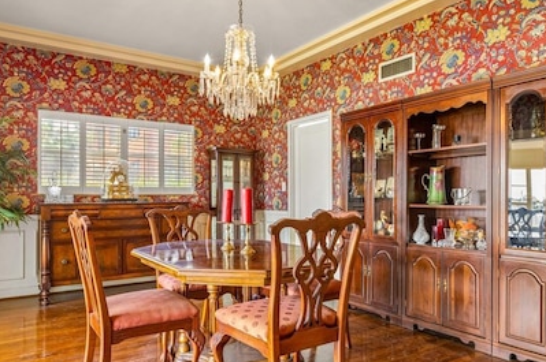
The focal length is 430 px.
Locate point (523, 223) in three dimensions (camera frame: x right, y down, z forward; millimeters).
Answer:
(1718, 294, 2866)

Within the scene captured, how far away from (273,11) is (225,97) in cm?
153

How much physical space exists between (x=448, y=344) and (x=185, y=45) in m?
4.13

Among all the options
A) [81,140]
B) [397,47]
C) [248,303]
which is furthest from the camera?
[81,140]

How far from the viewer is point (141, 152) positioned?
5.55 metres

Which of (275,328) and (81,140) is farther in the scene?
(81,140)

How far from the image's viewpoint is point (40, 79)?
4.96 metres

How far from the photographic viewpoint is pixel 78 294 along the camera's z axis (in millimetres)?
4867

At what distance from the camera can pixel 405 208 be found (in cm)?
358

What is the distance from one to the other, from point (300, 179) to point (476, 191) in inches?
98.9

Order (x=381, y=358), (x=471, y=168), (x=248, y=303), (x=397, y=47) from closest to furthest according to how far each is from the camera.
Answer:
(x=248, y=303)
(x=381, y=358)
(x=471, y=168)
(x=397, y=47)

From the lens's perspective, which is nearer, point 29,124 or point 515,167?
point 515,167

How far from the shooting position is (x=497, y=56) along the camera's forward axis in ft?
11.3

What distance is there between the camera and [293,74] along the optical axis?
5.73 metres

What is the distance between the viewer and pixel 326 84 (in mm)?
5190

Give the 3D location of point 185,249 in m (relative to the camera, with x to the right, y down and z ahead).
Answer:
(-0.59, 0.47, 2.88)

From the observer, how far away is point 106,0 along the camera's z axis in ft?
12.9

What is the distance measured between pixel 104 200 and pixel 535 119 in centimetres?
444

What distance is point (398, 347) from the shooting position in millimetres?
3066

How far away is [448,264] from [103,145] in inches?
164

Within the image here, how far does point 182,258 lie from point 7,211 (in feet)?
8.85

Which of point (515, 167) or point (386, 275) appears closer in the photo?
point (515, 167)

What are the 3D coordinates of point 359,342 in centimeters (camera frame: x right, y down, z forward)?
(66, 124, 318)
